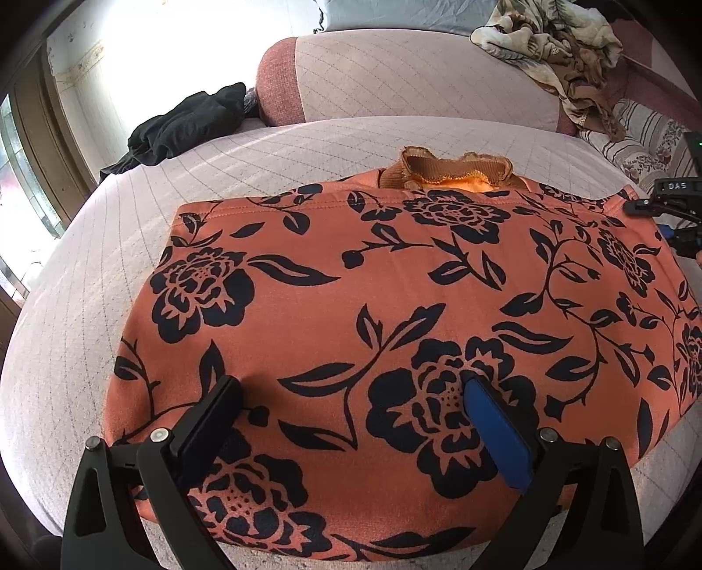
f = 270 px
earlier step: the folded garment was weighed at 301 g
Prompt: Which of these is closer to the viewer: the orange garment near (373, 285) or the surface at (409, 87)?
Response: The orange garment near (373, 285).

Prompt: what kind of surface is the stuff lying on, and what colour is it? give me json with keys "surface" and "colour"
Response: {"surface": "padded, quilted-looking upholstery", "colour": "pale pinkish white"}

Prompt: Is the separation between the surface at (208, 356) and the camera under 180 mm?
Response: Yes.

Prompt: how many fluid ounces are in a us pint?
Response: 16 fluid ounces

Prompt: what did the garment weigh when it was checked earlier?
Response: 301 g

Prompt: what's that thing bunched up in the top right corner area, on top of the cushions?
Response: a crumpled beige and brown patterned cloth

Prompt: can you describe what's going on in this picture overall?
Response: a gripper with two dark arms is positioned over an orange piece of fabric with a black floral print, spread out on pale upholstered seating. more crumpled cloth lies further back, including a black piece on the left and a beige patterned one at the upper right. part of another dark device pokes in at the right edge.

